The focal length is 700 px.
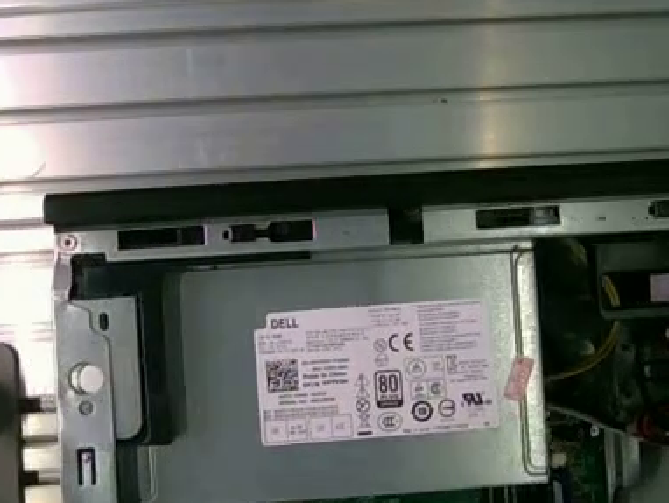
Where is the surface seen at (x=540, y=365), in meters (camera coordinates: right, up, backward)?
(0.067, -0.037, -0.234)

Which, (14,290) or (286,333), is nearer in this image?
(286,333)

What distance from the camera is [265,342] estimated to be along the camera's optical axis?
0.729ft

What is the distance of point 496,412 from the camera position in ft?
0.758

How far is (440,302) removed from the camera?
23.1 centimetres

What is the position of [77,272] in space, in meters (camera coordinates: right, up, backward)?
(-0.079, -0.006, -0.206)

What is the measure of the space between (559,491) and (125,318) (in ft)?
0.825

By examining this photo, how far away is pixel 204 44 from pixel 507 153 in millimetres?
180

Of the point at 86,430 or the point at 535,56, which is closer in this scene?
the point at 86,430

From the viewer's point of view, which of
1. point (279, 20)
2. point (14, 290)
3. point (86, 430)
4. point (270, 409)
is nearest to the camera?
point (86, 430)

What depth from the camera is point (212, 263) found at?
0.721 feet

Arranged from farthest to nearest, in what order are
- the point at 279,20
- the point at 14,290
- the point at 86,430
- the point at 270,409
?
the point at 279,20 → the point at 14,290 → the point at 270,409 → the point at 86,430

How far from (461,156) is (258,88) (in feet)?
0.392

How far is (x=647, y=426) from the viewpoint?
1.172 feet

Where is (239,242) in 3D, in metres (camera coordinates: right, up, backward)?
(-0.030, 0.003, -0.214)

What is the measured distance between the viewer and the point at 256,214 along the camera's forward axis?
215 millimetres

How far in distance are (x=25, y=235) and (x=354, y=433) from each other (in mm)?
233

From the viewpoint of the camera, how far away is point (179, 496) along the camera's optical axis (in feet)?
0.705

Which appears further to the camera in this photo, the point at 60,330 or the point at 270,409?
the point at 270,409

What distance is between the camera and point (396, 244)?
223mm

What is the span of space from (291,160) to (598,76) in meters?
0.181

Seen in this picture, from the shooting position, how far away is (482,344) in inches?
9.13

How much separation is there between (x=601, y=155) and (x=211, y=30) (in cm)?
23.0
